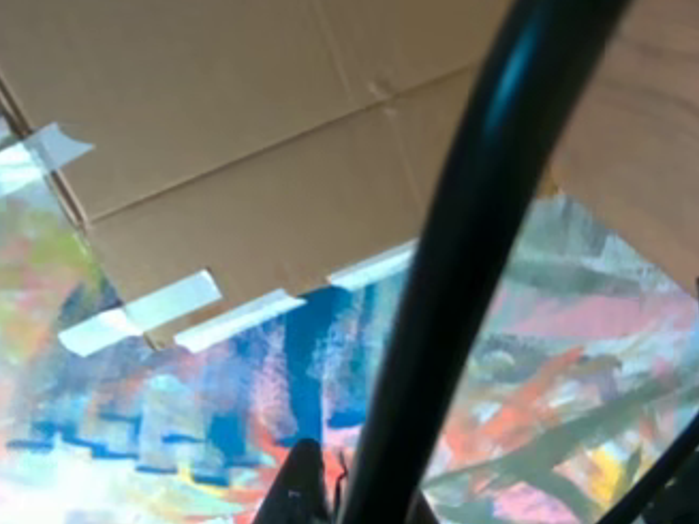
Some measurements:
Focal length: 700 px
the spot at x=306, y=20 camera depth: 80 cm
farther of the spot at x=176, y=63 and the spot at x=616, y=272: The spot at x=616, y=272
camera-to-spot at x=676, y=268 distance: 68 cm
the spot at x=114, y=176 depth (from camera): 85 cm
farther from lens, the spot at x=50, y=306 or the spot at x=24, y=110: The spot at x=50, y=306
